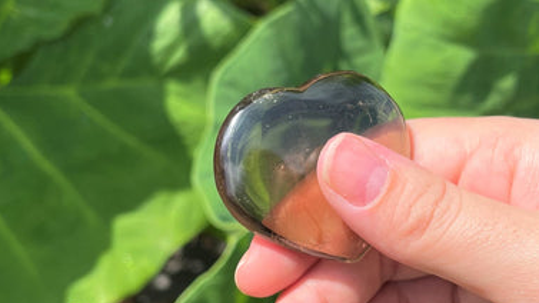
From the image, the width of the heart-shaped stone near (292, 153) is estimated at 4 centimeters.
